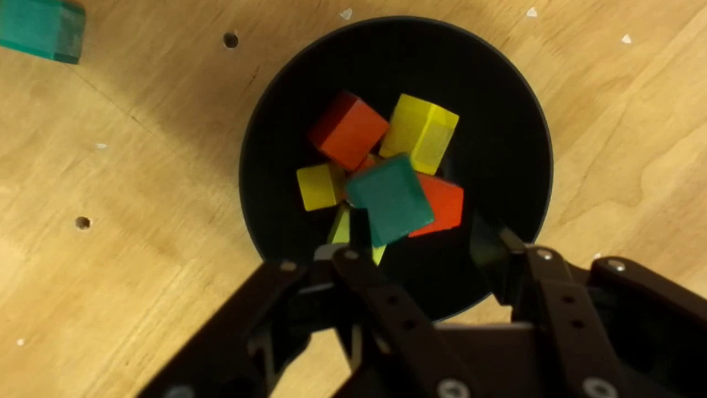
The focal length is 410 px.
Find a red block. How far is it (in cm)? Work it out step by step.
Pixel: (446, 204)
Edges: (434, 232), (441, 179)
Apparent size = sqrt((441 - 434)^2 + (232 - 179)^2) = 53 px
Actual size ≈ 3.4 cm
Distance = focal length * actual size / apparent size = 410 * 3.4 / 53 = 26.3 cm
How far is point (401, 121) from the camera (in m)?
0.242
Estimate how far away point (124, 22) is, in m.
0.252
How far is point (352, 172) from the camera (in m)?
0.248
